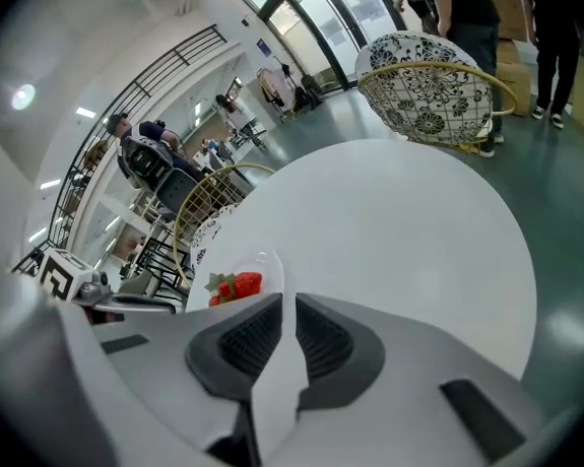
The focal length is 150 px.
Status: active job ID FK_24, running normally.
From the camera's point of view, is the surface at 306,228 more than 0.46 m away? no
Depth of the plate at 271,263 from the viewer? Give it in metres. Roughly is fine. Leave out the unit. 0.20
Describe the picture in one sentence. A gripper reaches over a round white table with strawberries on a plate, with patterned chairs and people in a large indoor space behind it.
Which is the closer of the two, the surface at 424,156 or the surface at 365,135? surface at 424,156
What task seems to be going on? Possibly picking up strawberries
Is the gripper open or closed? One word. Closed
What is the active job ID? FK_24
